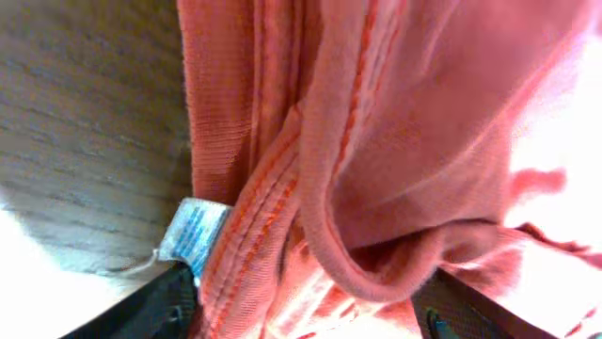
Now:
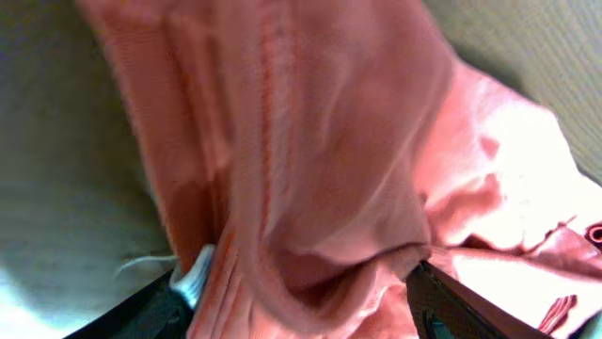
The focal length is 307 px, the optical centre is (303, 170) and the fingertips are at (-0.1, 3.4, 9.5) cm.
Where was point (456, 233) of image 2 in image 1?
[515, 213]
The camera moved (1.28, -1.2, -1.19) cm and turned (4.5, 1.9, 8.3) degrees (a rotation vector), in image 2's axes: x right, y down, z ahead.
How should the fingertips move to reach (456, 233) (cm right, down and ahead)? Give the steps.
Match in image 1: (515, 213)
Lens distortion: small
Without the rotation = (515, 213) rotated by (-4.5, -1.9, -8.3) degrees = (508, 206)
Shift in x = 508 - 456 = 52 px
Pixels from centre = 508 - 303 = 205 px
Depth = (focal length × move right - pixels from centre × move ahead) / shift = (307 × 1.28 - 205 × (-1.19)) / 52 = (392.96 - (-243.95)) / 52 = 636.91 / 52 = 12.2 cm
Right of the camera = (x - centre x) × depth / focal length = (456 - 303) × 12.2 / 307 = 6.1 cm
Down from the camera = (y - centre y) × depth / focal length = (233 - 170) × 12.2 / 307 = 2.5 cm
Offset = (right, down, depth) - fingertips = (6.1, 2.5, 12.2) - (-0.1, 3.4, 9.5) = (6.2, -0.9, 2.7) cm
Between the fingers? no
